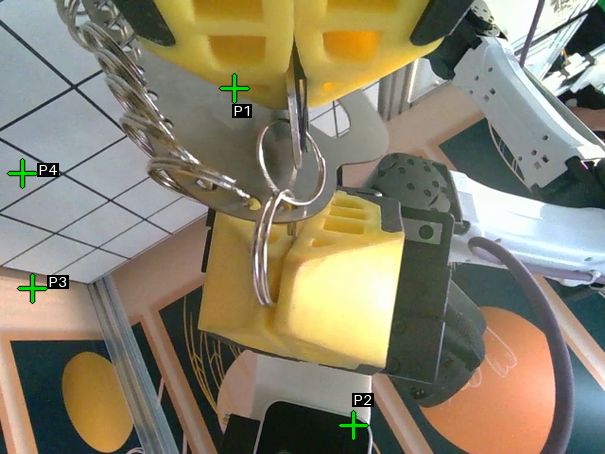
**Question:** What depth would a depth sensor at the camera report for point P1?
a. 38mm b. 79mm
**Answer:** b

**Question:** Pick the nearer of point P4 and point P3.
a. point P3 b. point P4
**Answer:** b

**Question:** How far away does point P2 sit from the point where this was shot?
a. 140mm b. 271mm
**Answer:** a

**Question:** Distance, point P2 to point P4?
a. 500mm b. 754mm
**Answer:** a

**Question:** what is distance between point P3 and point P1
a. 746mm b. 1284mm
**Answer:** a

